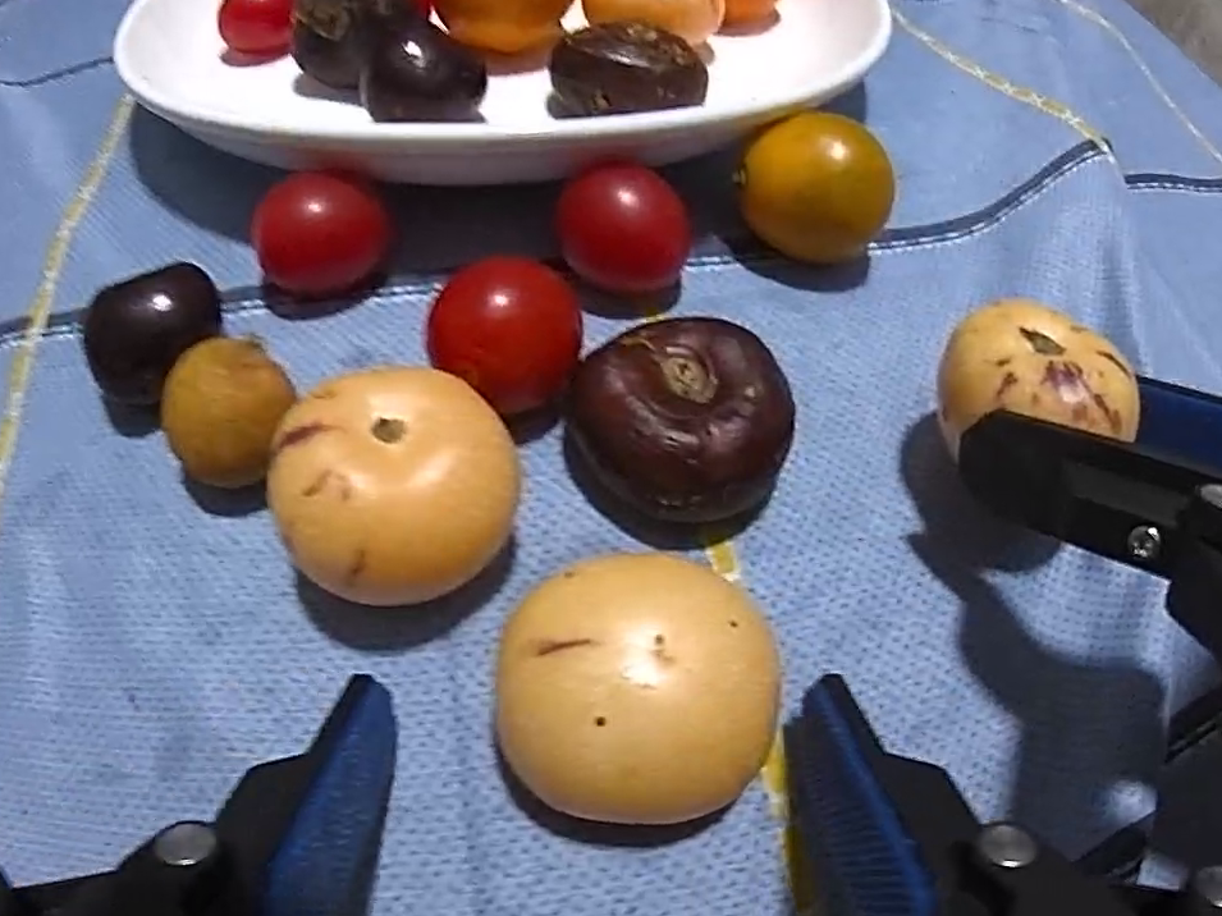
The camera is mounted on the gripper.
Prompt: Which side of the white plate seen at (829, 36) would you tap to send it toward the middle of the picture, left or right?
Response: Right.

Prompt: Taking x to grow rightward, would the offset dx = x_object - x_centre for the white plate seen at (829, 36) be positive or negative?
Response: Positive.

